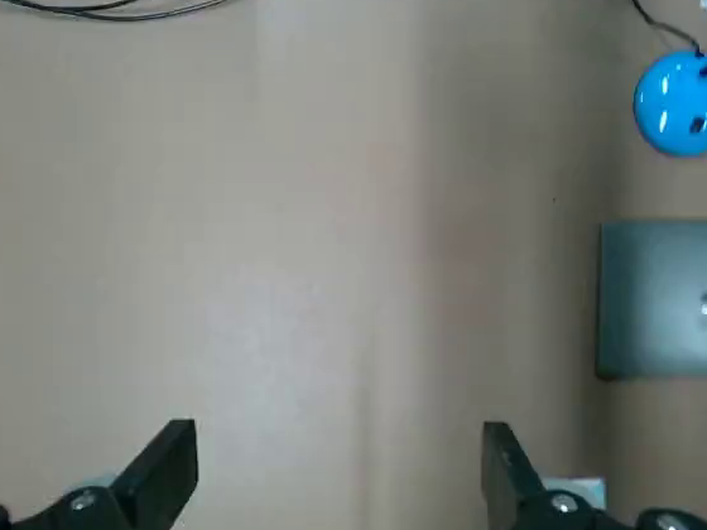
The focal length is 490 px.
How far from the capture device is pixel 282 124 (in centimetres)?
66.5

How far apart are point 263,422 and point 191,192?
32.8 cm

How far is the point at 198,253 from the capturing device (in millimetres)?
669

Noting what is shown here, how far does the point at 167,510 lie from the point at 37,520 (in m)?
0.03

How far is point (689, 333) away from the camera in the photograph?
66.4cm

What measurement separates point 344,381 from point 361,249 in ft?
0.60

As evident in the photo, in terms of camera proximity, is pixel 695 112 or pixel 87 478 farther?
pixel 87 478

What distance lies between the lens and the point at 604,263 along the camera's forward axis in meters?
0.66

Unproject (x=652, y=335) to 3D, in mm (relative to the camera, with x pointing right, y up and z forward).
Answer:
(416, -98, 664)

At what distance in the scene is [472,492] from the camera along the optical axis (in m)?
0.67

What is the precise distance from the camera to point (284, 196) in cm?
66.7

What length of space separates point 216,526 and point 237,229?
41.4 centimetres

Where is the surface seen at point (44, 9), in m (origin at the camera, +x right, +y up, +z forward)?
(-0.410, 0.340, 0.663)

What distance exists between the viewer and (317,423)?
2.210 feet

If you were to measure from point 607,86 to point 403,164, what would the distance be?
303 millimetres

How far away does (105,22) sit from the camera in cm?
66.3

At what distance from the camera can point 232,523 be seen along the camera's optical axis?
2.222ft

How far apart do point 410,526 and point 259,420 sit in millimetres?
259

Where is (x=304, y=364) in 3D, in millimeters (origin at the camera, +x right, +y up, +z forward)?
(-66, -136, 672)
